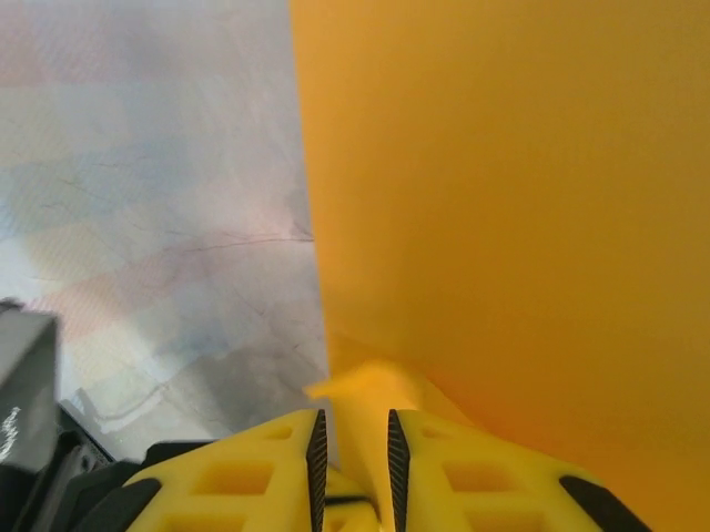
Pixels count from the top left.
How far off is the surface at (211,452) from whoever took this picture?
2.8 in.
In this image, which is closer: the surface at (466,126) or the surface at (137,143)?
The surface at (466,126).
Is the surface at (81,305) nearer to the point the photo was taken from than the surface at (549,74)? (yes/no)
No.
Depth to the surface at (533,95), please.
2.5 in.
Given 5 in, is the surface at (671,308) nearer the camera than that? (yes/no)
Yes.
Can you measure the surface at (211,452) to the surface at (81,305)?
8.9 in.
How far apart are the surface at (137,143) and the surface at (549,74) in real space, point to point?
5.0 in.
